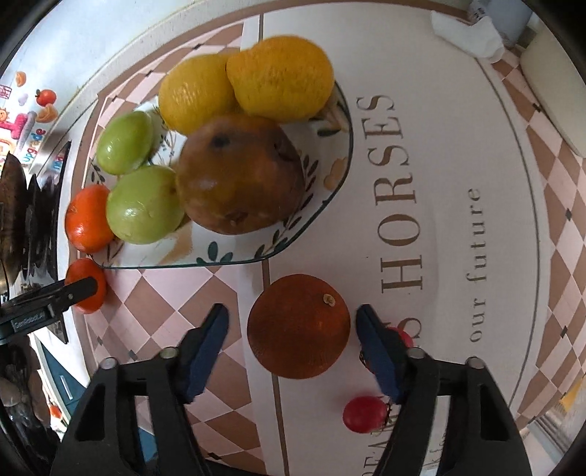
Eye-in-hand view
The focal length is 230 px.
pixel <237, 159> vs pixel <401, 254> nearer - Pixel <237, 159>.
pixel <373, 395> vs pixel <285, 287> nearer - Pixel <285, 287>.
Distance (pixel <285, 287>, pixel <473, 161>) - 16.0 centimetres.
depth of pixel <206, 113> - 11.1 centimetres.
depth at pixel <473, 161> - 11.7 centimetres.
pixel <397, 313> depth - 13.0 centimetres.
